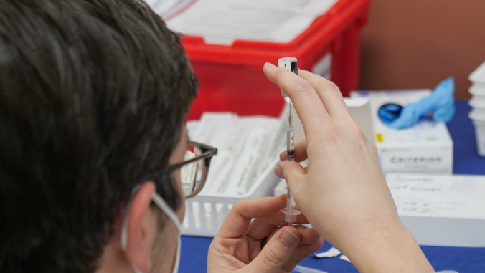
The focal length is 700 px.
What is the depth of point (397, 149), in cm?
92.4
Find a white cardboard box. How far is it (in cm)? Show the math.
Location: (410, 140)
Opposite edges: (365, 92), (444, 173)
Size in pixels = sqrt((444 - 365)^2 + (173 - 92)^2) = 113 px
Actual size ≈ 15.0 cm
Distance from the camera = focal length * actual size / size in pixels = 700 * 15.0 / 113 = 92.9 cm
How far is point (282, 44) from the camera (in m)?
1.002
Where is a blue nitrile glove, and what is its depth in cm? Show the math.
Location: (428, 106)
Opposite edges: (389, 126), (454, 91)
Size in pixels = sqrt((454 - 389)^2 + (126 - 91)^2) = 74 px
Actual size ≈ 10.5 cm
Distance from the camera = focal length * actual size / size in pixels = 700 * 10.5 / 74 = 99.3 cm
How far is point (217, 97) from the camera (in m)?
1.127
